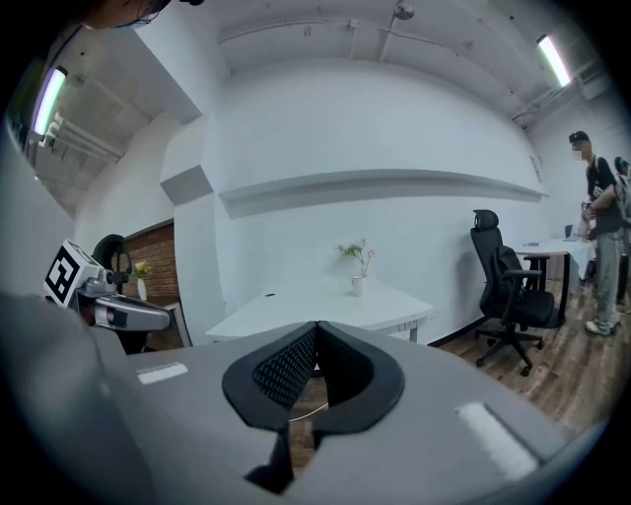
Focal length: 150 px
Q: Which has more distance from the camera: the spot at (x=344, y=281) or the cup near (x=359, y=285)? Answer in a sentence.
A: For the cup near (x=359, y=285) versus the spot at (x=344, y=281), the deeper object is the spot at (x=344, y=281).
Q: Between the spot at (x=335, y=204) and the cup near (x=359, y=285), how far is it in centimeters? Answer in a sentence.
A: The straight-line distance between the cup near (x=359, y=285) and the spot at (x=335, y=204) is 60.9 cm.
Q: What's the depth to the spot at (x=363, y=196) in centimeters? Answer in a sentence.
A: The range from the camera to the spot at (x=363, y=196) is 102.4 cm.
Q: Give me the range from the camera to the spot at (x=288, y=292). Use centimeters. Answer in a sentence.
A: The spot at (x=288, y=292) has a depth from the camera of 96.5 cm.
